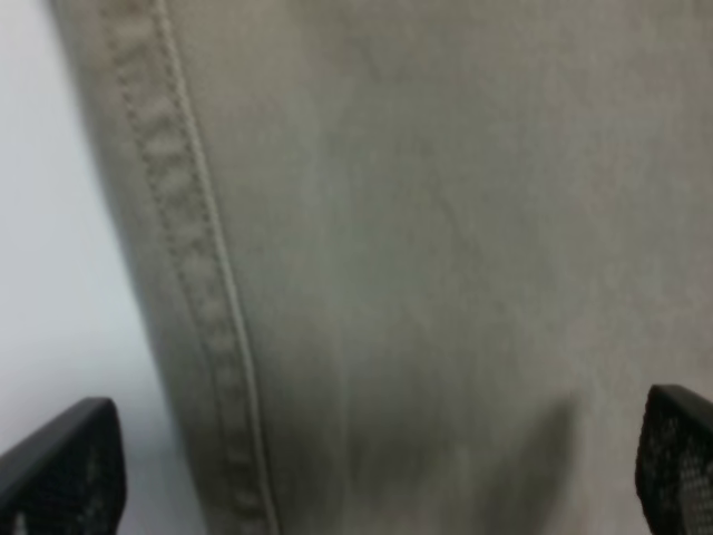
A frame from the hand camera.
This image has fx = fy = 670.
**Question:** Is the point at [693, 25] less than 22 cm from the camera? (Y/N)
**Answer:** Y

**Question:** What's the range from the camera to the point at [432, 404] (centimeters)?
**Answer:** 12.8

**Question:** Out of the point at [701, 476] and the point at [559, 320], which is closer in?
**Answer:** point at [701, 476]

